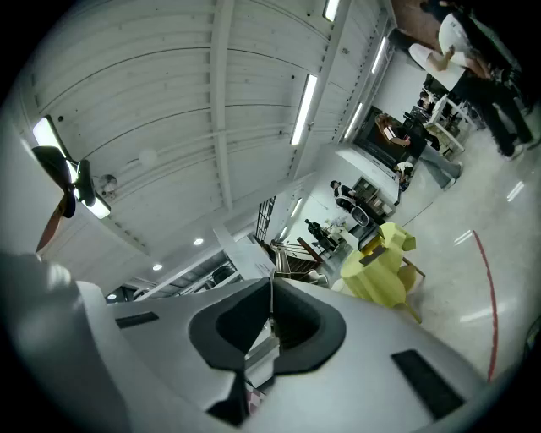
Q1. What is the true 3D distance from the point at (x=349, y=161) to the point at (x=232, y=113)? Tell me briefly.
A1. Looks like 3.64m.

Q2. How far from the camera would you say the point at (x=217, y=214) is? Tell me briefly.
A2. About 2.79m from the camera.

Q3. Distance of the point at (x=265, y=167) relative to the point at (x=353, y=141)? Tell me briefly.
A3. Straight line: 5.29m.

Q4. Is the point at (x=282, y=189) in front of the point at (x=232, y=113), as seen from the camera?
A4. No.

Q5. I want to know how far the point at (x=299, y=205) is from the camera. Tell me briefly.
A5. Close to 6.06m.

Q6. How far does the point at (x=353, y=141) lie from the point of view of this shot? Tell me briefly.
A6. About 5.10m from the camera.

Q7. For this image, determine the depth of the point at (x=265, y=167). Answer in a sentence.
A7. Its depth is about 2.95m.

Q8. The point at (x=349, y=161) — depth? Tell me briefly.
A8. Around 3.52m.

